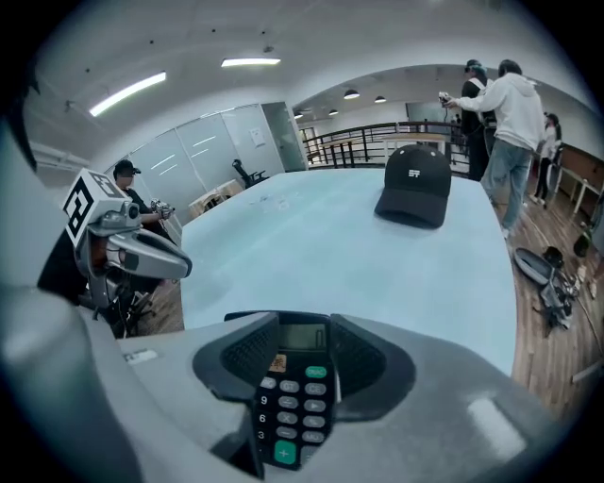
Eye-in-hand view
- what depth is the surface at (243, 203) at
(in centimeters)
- It's 65.0 centimeters away.
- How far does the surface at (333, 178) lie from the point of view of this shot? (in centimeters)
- Somewhere near 55.0 centimeters.
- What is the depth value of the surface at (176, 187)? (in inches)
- It's about 86.9 inches away.
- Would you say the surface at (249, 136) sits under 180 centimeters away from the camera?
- No
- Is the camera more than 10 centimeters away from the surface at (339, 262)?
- Yes
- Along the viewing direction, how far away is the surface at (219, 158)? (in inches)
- Roughly 103.5 inches.
